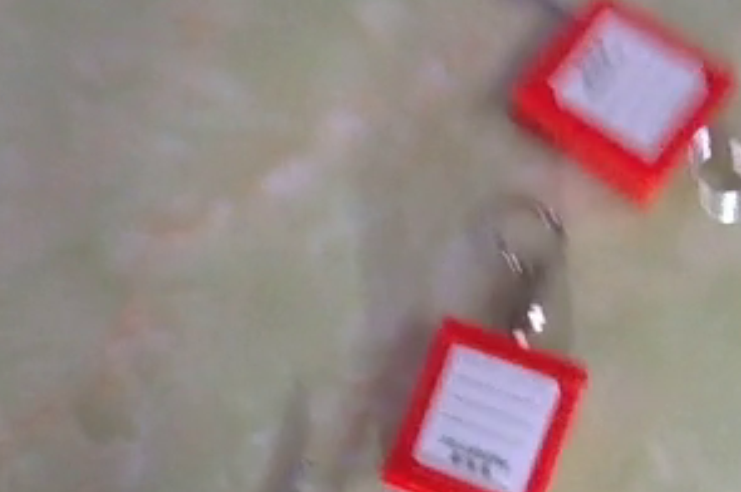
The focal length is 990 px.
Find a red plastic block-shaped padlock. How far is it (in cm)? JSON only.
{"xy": [478, 445], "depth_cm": 24.0}
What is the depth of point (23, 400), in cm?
27.7
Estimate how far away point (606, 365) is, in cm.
26.1
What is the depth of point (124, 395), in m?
0.27
